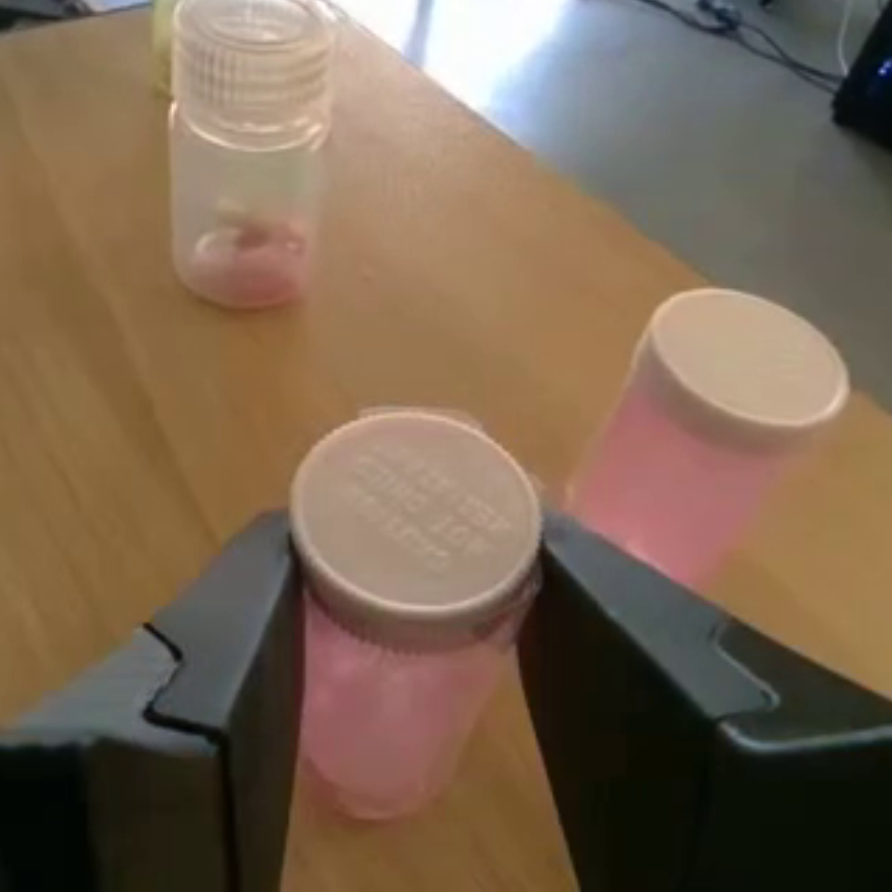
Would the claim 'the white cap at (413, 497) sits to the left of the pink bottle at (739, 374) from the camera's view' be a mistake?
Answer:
No
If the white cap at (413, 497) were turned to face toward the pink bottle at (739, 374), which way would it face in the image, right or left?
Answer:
Right
